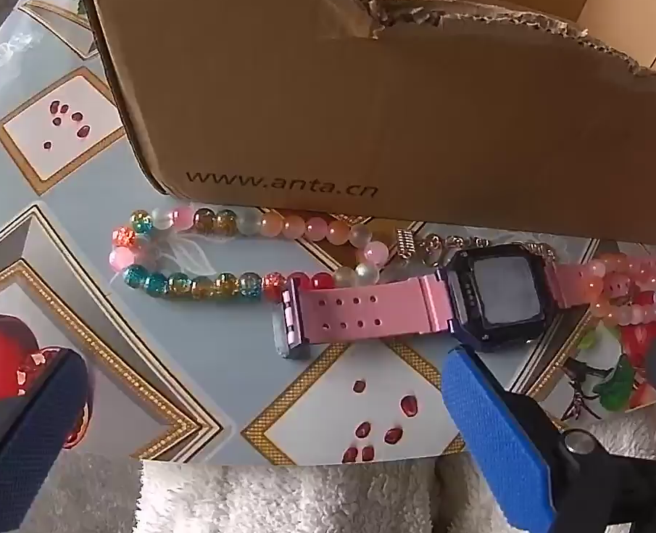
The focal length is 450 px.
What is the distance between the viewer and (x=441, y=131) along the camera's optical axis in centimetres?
13.6

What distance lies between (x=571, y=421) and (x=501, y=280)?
0.232ft

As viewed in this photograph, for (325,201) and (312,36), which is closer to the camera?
(312,36)

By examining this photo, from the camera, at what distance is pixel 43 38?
21.8 cm

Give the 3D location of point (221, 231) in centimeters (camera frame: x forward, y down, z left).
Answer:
(17.6, -1.4, 4.3)

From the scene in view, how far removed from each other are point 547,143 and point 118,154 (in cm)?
18.4

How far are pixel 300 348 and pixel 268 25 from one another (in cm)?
11.1

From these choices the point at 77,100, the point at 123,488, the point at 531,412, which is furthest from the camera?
the point at 123,488

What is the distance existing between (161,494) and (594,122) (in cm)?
21.8

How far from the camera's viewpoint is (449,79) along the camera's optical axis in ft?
0.376

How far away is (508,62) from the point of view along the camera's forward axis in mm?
107

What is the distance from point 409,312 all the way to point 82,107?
7.50 inches

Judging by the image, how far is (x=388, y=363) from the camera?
0.541 ft

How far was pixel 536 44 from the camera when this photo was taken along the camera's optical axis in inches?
3.93

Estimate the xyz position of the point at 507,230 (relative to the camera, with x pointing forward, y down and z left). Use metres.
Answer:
(0.197, -0.015, -0.084)

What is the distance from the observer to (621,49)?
0.773ft

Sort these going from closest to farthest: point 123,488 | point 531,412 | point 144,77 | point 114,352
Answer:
1. point 531,412
2. point 144,77
3. point 114,352
4. point 123,488

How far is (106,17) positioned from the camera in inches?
3.74

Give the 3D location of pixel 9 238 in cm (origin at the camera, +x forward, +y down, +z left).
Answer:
(16.3, -1.0, 14.2)

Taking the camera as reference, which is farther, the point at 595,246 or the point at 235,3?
the point at 595,246

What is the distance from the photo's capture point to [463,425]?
0.346 feet

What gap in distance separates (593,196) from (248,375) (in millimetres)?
160

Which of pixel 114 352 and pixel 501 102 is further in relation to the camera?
pixel 114 352
